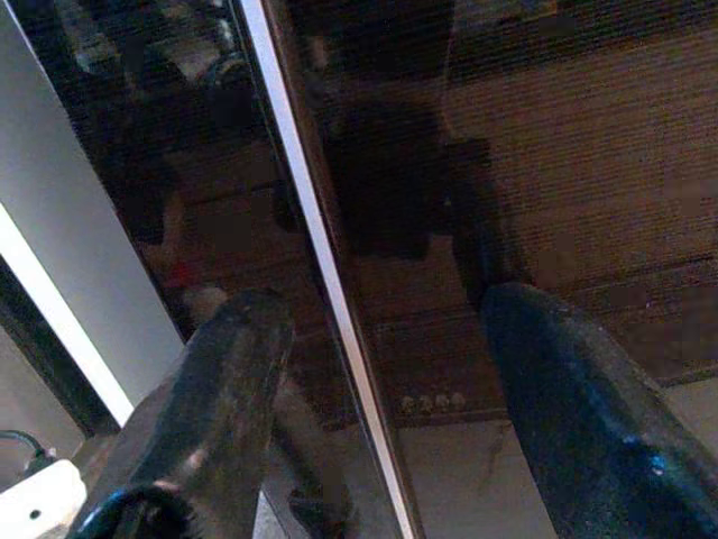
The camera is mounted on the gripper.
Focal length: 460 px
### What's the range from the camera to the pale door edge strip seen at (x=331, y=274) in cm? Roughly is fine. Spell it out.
Ten centimetres.

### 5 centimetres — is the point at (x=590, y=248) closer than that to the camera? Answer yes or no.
No.

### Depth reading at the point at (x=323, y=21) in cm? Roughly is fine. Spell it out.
Eight centimetres.

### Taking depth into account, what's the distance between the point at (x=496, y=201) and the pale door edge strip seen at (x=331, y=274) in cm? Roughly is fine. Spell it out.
Four centimetres.

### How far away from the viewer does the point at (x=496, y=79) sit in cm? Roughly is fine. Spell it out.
Eight centimetres.

